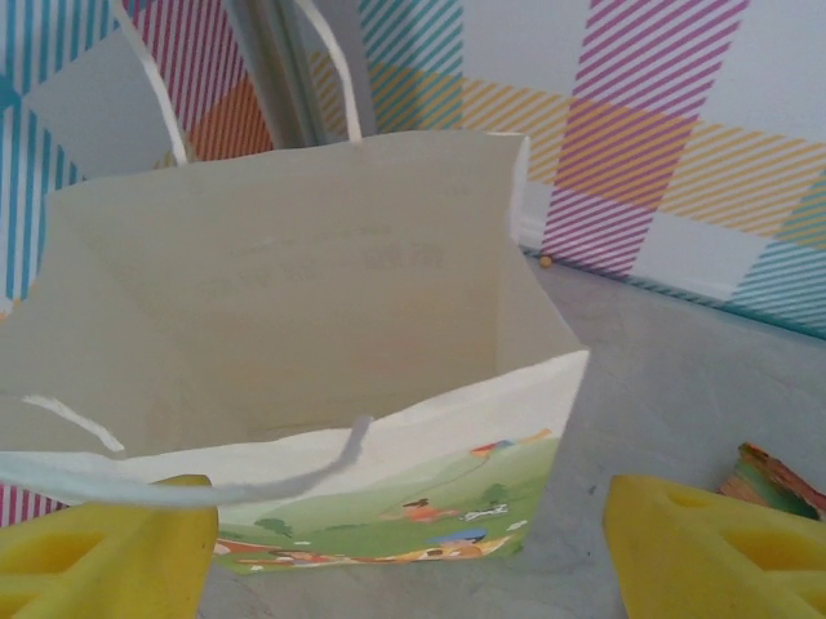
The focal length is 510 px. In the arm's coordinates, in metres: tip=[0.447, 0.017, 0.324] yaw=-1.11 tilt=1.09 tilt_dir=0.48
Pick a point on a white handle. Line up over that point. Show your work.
White handle: pixel (196, 495)
Spot straight below the gripper: below the image
Error right in the image ≈ -0.036 m
Error up in the image ≈ -0.001 m
Image right, in the arm's axes = (cos(yaw), sin(yaw)) = (cos(-1.11), sin(-1.11)) = (0.445, -0.896)
Image up, in the arm's axes = (-sin(yaw), cos(yaw)) = (0.896, 0.445)
Move = error right × image right + error up × image up = -0.036 × (0.445, -0.896) + (-0.001) × (0.896, 0.445) = (-0.017, 0.032) m
Goal = tip + move = (0.447, 0.017) + (-0.017, 0.032) = (0.430, 0.049) m
Distance to move = √((-0.017)² + 0.032²) = 0.036 m
Lined up already (within 0.02 m)? 0.036 ≥ 0.02, so no
